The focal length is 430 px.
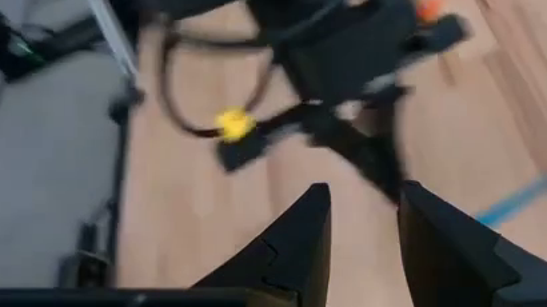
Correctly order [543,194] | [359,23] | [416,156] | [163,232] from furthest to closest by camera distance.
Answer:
[163,232] → [416,156] → [543,194] → [359,23]

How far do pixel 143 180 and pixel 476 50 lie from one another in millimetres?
414

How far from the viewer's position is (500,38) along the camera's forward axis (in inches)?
16.37

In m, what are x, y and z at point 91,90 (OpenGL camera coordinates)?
(-0.311, 0.111, -0.785)

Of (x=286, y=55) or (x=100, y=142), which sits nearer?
(x=286, y=55)

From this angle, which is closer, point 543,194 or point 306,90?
point 306,90

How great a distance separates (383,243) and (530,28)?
265 millimetres

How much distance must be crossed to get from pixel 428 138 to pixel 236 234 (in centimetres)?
21.6

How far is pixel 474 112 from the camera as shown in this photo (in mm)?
393

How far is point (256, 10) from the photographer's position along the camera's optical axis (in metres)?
0.265

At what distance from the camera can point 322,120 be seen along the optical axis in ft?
0.870

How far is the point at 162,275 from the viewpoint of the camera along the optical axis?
1.558 feet

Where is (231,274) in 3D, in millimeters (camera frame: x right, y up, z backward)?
(-6, -17, -65)

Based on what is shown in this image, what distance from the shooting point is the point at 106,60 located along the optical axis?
80.0cm

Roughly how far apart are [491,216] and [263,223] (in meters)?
0.216

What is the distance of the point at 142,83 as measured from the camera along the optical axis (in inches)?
25.55

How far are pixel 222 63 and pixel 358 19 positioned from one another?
379 mm

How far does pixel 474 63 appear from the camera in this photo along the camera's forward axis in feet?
1.367

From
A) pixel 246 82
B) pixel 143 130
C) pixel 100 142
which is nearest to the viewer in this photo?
pixel 246 82

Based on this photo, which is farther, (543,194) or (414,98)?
(414,98)

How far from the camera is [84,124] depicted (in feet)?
2.432

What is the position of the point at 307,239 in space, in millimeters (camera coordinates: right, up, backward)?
(6, -15, -74)

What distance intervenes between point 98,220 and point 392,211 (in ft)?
1.145
